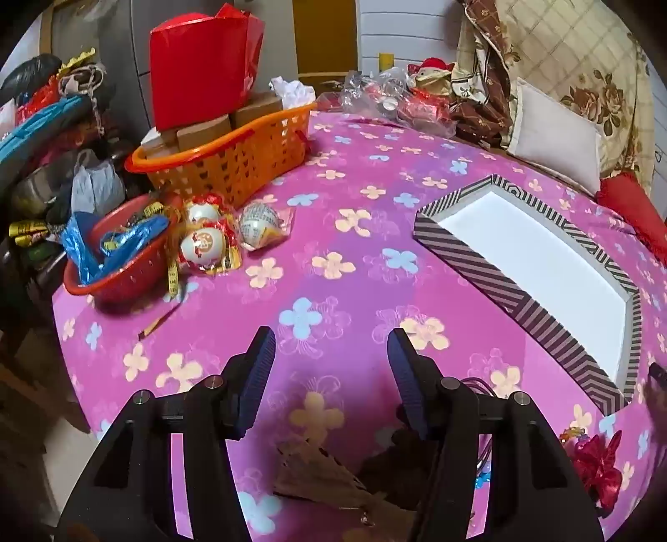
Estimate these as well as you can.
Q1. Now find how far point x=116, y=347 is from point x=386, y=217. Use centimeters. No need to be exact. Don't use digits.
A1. Thirty-six centimetres

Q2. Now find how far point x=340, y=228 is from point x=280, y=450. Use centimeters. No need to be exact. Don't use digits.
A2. Twenty-five centimetres

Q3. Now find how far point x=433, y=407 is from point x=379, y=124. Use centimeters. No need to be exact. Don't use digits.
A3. Seventy-six centimetres

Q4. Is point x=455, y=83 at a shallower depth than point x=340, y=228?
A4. No

